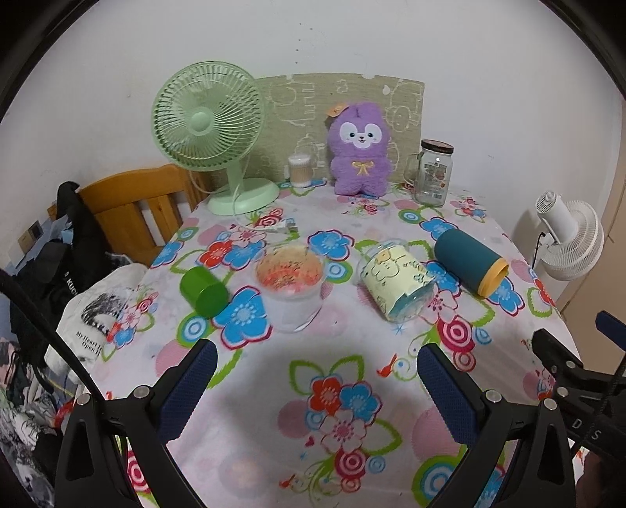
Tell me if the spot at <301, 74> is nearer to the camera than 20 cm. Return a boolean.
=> False
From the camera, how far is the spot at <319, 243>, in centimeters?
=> 38.6 cm
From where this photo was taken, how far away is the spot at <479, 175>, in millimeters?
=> 539 mm
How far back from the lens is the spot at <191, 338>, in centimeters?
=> 25.8 cm
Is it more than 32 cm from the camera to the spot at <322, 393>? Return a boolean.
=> False
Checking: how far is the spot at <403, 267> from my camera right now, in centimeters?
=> 23.8 cm
